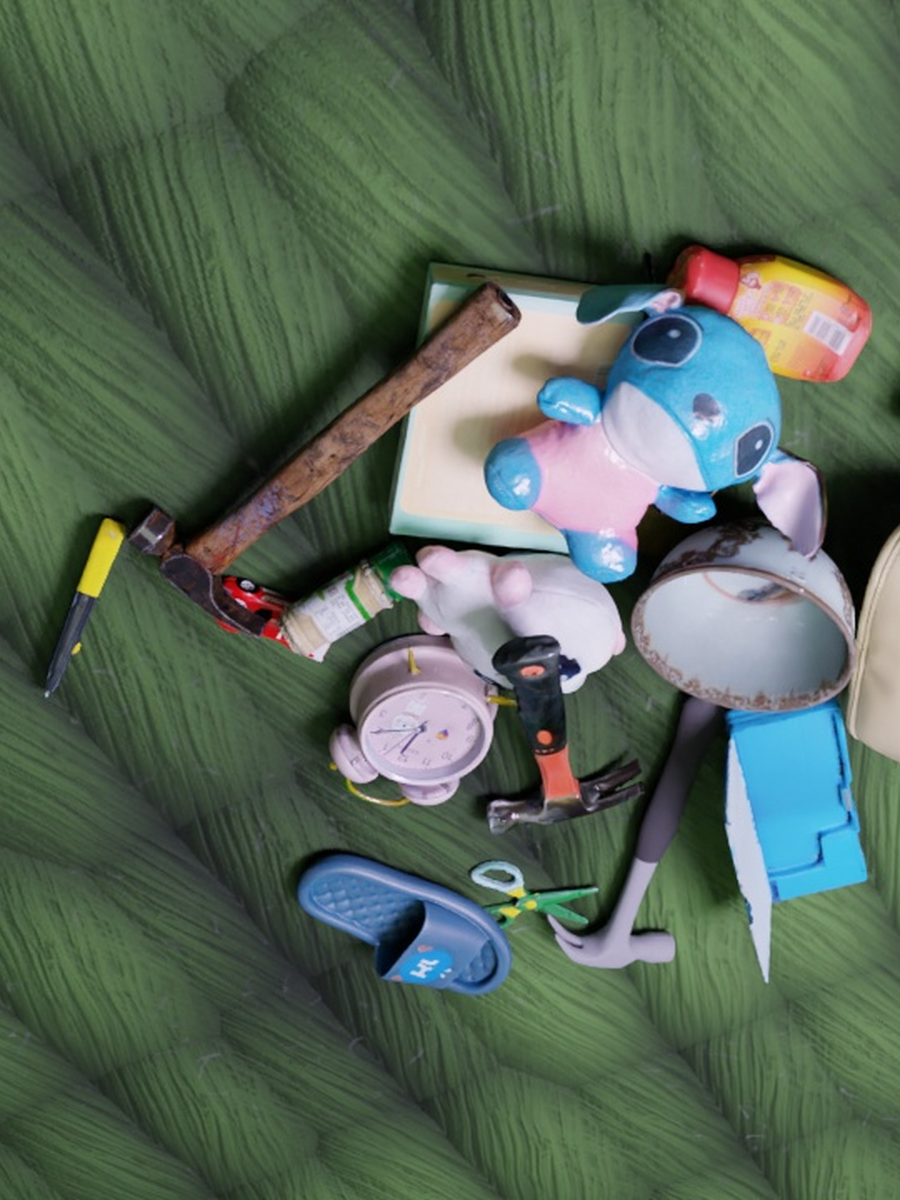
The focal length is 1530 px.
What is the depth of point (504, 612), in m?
1.05
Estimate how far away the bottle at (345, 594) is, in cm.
111.6
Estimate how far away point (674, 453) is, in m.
0.95
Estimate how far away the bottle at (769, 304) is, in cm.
101.3
